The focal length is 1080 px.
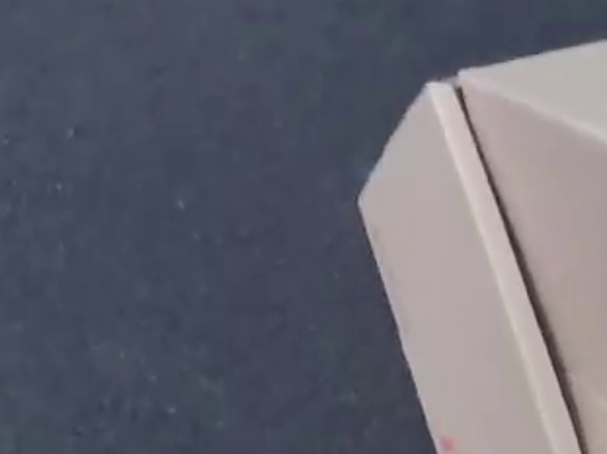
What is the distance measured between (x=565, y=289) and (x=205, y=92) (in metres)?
0.146

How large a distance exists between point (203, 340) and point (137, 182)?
5.0cm

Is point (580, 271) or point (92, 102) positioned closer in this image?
point (580, 271)

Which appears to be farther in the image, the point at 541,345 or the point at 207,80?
the point at 207,80

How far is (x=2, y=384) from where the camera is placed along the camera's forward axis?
0.952 ft

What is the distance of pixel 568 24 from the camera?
349 mm

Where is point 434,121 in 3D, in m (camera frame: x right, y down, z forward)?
(0.029, -0.023, 0.238)

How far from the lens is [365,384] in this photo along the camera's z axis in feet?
1.006

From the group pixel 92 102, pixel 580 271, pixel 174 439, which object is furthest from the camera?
pixel 92 102

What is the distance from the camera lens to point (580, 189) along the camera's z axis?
7.86 inches

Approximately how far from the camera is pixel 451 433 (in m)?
0.283

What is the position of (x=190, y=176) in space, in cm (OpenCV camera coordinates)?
(-3.3, -1.5, 31.5)

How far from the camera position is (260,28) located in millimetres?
332

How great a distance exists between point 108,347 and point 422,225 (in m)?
0.097

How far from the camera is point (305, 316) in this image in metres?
0.309

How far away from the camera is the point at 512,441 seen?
0.238 meters

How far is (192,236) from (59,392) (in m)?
0.060

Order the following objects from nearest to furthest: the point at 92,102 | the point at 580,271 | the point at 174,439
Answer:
1. the point at 580,271
2. the point at 174,439
3. the point at 92,102

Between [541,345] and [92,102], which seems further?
[92,102]

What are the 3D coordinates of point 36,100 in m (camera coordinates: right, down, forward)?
(-0.080, -0.038, 0.314)

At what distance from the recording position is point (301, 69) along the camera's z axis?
33.0 cm

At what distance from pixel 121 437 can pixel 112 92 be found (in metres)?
0.103

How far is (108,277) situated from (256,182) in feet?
0.171
